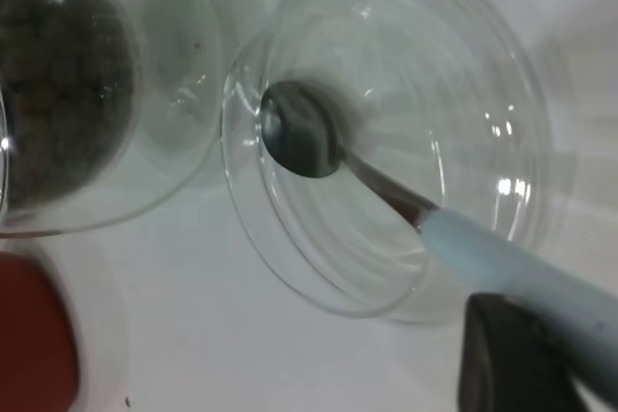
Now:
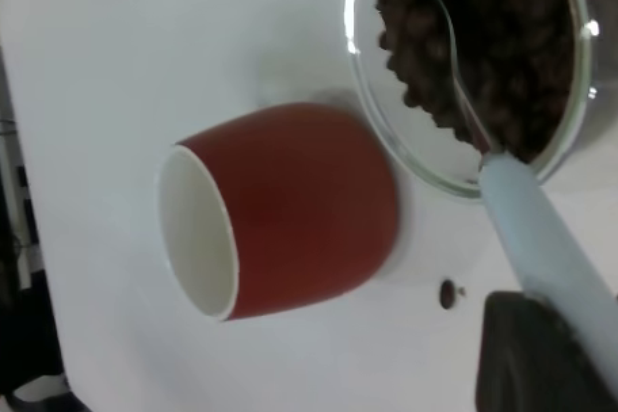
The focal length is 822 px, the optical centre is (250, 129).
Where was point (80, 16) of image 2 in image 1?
out of view
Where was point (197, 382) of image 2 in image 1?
out of view
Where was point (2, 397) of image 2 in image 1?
out of view
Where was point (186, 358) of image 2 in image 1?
out of view
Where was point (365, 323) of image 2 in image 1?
out of view
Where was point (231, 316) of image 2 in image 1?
out of view
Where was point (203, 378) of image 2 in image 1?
out of view
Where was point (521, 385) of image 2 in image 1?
on the gripper
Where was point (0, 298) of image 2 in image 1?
out of view
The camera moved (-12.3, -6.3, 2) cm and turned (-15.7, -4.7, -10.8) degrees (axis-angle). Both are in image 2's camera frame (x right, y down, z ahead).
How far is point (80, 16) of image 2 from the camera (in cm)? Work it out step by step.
In image 1: out of view, so can't triangulate
Estimated depth ≈ 67.6 cm
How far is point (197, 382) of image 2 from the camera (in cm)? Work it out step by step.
In image 1: out of view, so can't triangulate
Estimated depth ≈ 62.3 cm
